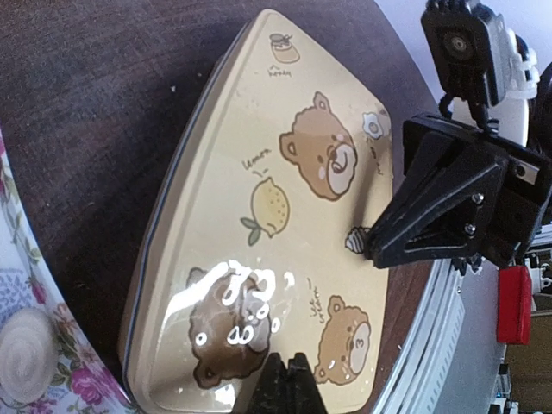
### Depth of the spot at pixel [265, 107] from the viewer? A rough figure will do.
115 mm

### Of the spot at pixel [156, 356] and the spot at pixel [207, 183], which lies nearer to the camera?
The spot at pixel [156, 356]

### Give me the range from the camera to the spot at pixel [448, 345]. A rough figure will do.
303 mm

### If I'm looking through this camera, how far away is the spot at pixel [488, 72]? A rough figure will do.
94 mm

